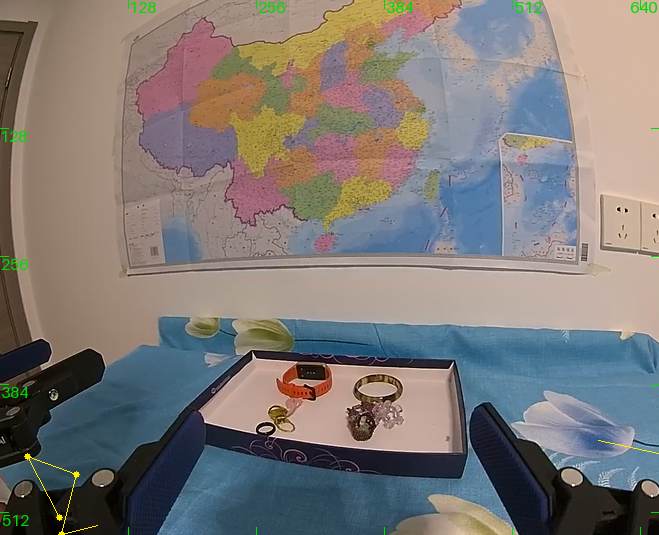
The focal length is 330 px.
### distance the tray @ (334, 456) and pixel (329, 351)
0.266 m

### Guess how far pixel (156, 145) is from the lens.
0.599 m

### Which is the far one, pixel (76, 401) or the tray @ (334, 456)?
pixel (76, 401)

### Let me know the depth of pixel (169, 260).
0.631 m

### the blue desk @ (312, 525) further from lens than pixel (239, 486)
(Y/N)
N

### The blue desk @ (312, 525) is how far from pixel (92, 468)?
0.252 m

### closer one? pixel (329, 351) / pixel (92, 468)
pixel (92, 468)

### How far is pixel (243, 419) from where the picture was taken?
0.341 m

